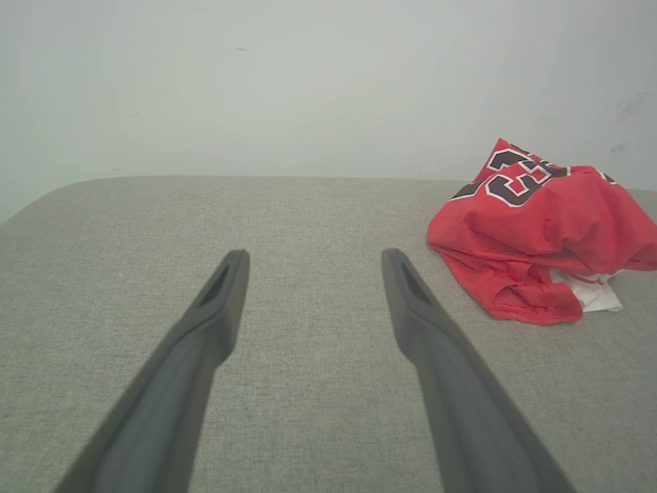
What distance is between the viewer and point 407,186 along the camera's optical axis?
47.4 centimetres

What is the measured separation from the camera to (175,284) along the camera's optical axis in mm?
281

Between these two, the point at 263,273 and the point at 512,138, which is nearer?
the point at 263,273

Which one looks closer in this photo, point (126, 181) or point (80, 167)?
point (126, 181)

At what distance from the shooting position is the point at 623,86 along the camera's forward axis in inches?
25.86

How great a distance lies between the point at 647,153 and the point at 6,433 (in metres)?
1.14

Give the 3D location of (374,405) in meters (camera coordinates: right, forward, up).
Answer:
(0.029, 0.212, -0.099)

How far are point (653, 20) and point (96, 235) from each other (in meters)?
0.99

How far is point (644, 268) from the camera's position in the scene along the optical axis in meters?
0.25

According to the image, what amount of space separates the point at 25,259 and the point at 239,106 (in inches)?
16.69

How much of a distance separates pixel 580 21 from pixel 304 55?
51.2 cm

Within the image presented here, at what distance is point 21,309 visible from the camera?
0.25m

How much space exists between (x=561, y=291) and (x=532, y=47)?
1.841ft

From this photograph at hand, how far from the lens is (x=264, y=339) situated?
244mm

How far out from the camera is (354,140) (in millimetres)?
668

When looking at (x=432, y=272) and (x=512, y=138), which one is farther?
(x=512, y=138)

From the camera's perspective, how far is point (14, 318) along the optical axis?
0.25 meters

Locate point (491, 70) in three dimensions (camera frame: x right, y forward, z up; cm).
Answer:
(30.7, 61.7, 33.2)

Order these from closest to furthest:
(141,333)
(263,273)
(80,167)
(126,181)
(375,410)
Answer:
(375,410)
(141,333)
(263,273)
(126,181)
(80,167)

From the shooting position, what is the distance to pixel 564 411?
0.22 metres

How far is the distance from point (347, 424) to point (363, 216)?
0.24 meters

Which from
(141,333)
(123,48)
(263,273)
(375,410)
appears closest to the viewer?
(375,410)

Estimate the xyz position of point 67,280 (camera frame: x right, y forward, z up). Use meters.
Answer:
(-0.223, 0.281, -0.029)
